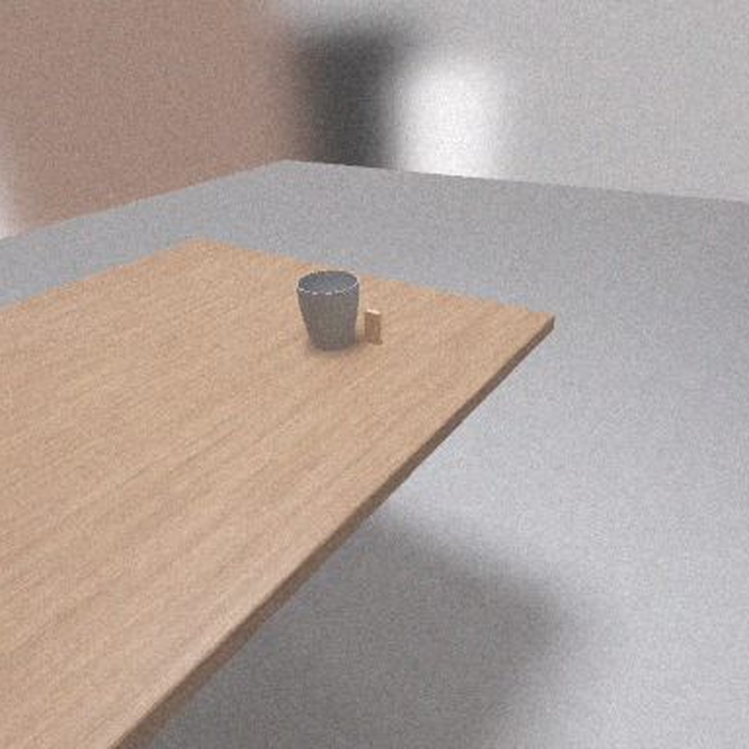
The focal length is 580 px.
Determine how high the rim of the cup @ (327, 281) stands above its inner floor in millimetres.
95 millimetres
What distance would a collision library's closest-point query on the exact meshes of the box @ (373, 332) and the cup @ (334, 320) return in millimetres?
9 millimetres
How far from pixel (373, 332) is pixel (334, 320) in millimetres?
73 millimetres
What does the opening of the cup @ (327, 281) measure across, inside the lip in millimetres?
90 millimetres
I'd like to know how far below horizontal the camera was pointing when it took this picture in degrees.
31 degrees
